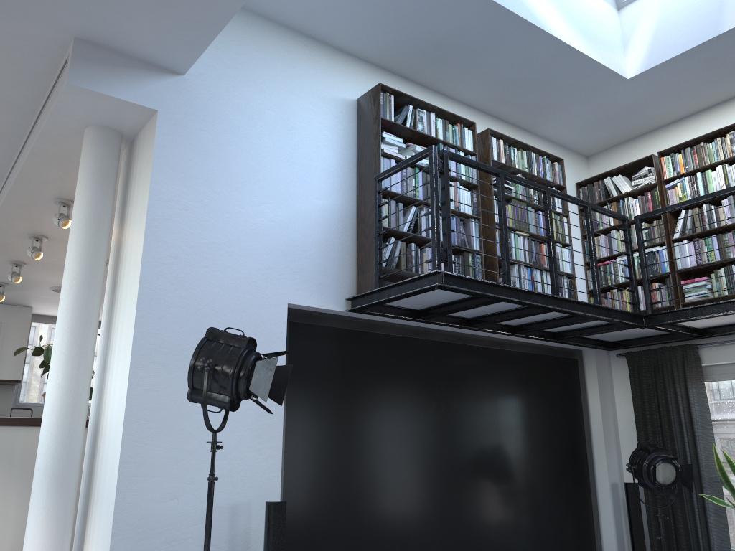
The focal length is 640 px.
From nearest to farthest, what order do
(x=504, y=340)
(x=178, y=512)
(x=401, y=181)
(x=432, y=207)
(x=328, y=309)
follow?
(x=178, y=512)
(x=432, y=207)
(x=328, y=309)
(x=401, y=181)
(x=504, y=340)

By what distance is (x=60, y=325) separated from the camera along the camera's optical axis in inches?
149

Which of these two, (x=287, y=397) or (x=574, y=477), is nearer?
(x=287, y=397)

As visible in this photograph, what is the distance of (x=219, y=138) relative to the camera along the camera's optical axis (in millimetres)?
4190

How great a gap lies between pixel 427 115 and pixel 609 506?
3836 mm

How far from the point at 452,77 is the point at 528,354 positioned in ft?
8.29

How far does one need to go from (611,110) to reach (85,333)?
16.0 ft

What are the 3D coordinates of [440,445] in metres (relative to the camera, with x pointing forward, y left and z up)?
(4.84, -0.55, -1.49)

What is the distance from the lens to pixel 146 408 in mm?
3499

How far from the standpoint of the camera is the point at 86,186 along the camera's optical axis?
4031 millimetres

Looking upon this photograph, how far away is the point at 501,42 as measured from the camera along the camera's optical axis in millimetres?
4952

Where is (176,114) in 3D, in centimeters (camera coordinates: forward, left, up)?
(404, 121, 86)

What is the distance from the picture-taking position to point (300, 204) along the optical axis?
446 centimetres

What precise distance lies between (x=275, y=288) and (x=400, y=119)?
170 cm

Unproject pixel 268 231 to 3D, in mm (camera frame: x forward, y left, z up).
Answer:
(4244, 659, 124)

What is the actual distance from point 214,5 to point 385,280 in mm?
2205

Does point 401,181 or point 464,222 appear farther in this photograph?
point 464,222

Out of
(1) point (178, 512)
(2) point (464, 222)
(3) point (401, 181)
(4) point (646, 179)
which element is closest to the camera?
(1) point (178, 512)

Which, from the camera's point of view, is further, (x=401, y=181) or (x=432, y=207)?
(x=401, y=181)

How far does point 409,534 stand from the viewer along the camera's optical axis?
14.7ft

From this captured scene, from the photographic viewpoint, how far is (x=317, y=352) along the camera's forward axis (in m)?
4.38

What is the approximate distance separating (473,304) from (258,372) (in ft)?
5.95

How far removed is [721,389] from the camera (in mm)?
5513
